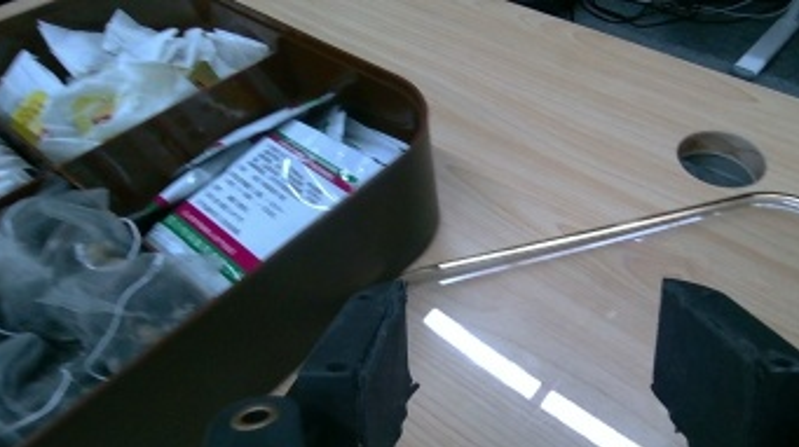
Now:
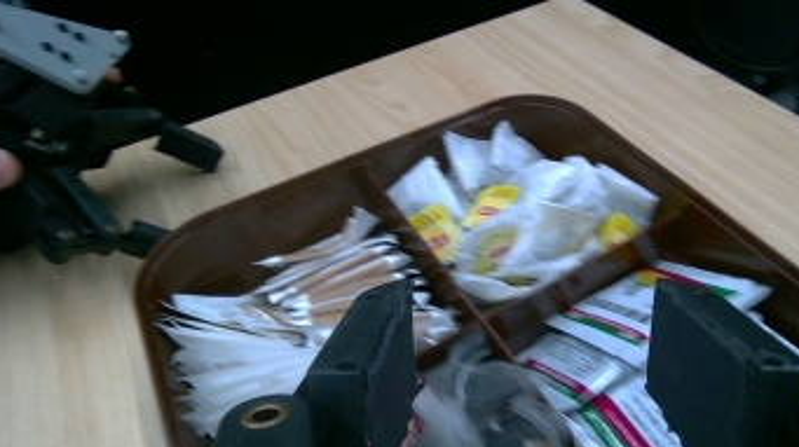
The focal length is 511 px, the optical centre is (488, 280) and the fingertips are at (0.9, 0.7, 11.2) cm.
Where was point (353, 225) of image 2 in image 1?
out of view
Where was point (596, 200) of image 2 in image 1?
[205, 57]
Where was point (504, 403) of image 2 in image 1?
[61, 223]
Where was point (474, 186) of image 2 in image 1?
[83, 70]
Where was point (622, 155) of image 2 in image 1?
[235, 18]
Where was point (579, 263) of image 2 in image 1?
[170, 106]
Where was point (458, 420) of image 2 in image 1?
[12, 252]
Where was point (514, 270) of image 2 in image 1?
[108, 128]
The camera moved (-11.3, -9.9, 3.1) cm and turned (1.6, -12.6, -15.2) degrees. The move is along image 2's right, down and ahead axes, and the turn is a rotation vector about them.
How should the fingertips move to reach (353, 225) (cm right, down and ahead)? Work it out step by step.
In image 1: out of view, so can't triangulate
Estimated depth: about 27.7 cm
Right of the camera = (x - centre x) * depth / focal length = (353 - 488) * 27.7 / 511 = -7.3 cm
Down from the camera = (y - centre y) * depth / focal length = (225 - 280) * 27.7 / 511 = -3.0 cm
From the fingertips = (right, down, depth) - fingertips = (-7.3, -3.0, 27.7) - (0.9, 0.7, 11.2) = (-8.2, -3.7, 16.5) cm
Between the fingers? no
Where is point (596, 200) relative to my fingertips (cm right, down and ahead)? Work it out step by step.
In image 1: (205, 57)
Lens distortion: small
Corrected for the turn = (205, 57) rotated by (-1.6, 12.6, 15.2) degrees = (397, 44)
Disparity in x = 397 - 596 = -199 px
Pixels from centre = 397 - 488 = -91 px
Depth = (focal length * move right - pixels from centre * move ahead) / disparity = (511 * (-11.3) - (-91) * 3.1) / (-199) = (-5774.3 - (-282.1)) / (-199) = -5492.2 / (-199) = 27.6 cm
Right of the camera = (x - centre x) * depth / focal length = (596 - 488) * 27.6 / 511 = 5.8 cm
Down from the camera = (y - centre y) * depth / focal length = (200 - 280) * 27.6 / 511 = -4.3 cm
From the fingertips = (right, down, depth) - fingertips = (5.8, -4.3, 27.6) - (0.9, 0.7, 11.2) = (4.9, -5.0, 16.4) cm
Between the fingers? no
